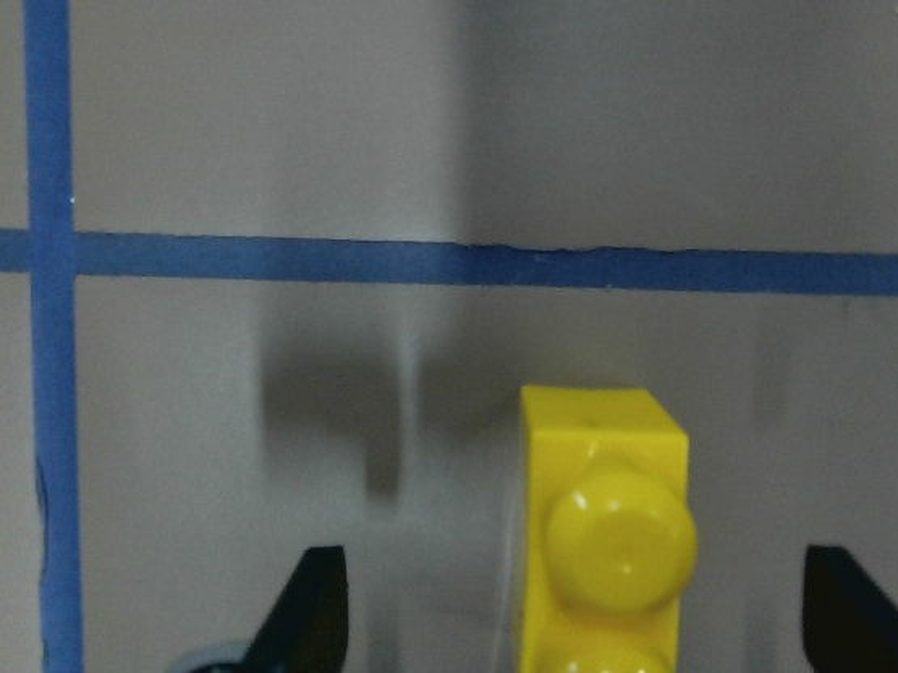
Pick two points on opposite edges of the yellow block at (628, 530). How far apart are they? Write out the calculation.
Actual size ≈ 3.1 cm
Edge pixels: (526, 529), (694, 531)
Size in pixels = sqrt((694 - 526)^2 + (531 - 529)^2) = 168 px
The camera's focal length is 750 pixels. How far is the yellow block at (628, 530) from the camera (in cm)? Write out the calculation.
Distance = focal length * actual size / size in pixels = 750 * 3.1 / 168 = 13.8 cm
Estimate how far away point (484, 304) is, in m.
0.178
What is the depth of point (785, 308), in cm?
18.1
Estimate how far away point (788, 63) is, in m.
0.176
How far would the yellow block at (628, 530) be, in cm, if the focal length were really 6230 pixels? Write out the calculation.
Distance = focal length * actual size / size in pixels = 6230 * 3.1 / 168 = 115.0 cm
